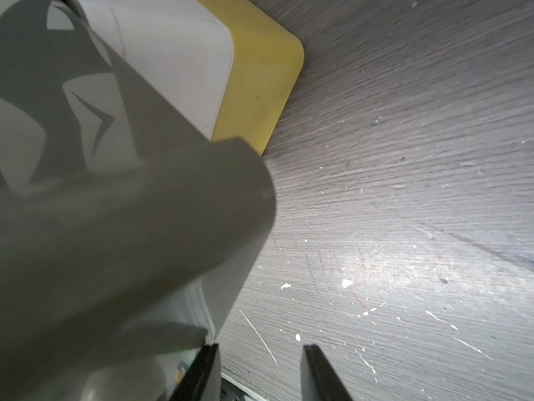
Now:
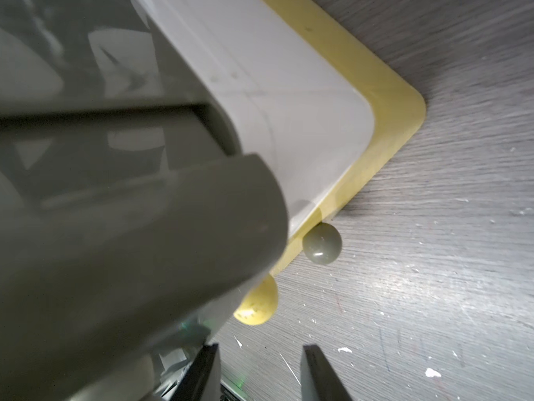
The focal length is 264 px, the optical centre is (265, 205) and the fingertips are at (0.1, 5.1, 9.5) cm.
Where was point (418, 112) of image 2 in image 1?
[295, 51]
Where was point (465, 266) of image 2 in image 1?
[351, 177]
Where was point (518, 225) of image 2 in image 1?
[377, 132]
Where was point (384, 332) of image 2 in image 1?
[310, 257]
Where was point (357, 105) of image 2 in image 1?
[211, 26]
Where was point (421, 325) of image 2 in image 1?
[332, 241]
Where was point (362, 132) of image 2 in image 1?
[216, 43]
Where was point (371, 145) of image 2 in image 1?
[237, 65]
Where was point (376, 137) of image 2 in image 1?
[241, 59]
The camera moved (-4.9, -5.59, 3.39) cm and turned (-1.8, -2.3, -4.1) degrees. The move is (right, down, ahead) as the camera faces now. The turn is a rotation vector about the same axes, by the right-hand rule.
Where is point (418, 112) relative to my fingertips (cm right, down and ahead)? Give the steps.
In image 1: (295, 51)
Lens distortion: small
With the camera's turn undone = (295, 51) rotated by (1.8, 2.3, 4.1) degrees = (318, 42)
Parallax in x = 318 - 418 = -100 px
Pixels from centre = 318 - 265 = 53 px
Depth = (focal length * move right - pixels from centre * move ahead) / parallax = (264 * (-4.9) - 53 * 3.39) / (-100) = (-1293.6 - 179.67) / (-100) = -1473.27 / (-100) = 14.7 cm
Right of the camera ~ 8.6 cm
Down from the camera ~ -4.9 cm
From the fingertips = (right, down, depth) - fingertips = (8.6, -4.9, 14.7) - (0.1, 5.1, 9.5) = (8.5, -10.0, 5.2) cm
Would the fingertips close on that exact spot? no
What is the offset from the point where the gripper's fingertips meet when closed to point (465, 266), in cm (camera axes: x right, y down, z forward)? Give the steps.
In image 1: (351, 177)
Lens distortion: small
With the camera's turn undone = (351, 177) rotated by (1.8, 2.3, 4.1) degrees = (365, 175)
Parallax in x = 365 - 465 = -100 px
Pixels from centre = 365 - 265 = 100 px
Depth = (focal length * move right - pixels from centre * move ahead) / parallax = (264 * (-4.9) - 100 * 3.39) / (-100) = (-1293.6 - 339) / (-100) = -1632.6 / (-100) = 16.3 cm
Right of the camera ~ 12.4 cm
Down from the camera ~ 3.5 cm
From the fingertips = (right, down, depth) - fingertips = (12.4, 3.5, 16.3) - (0.1, 5.1, 9.5) = (12.3, -1.6, 6.8) cm
Would the fingertips close on that exact spot? no
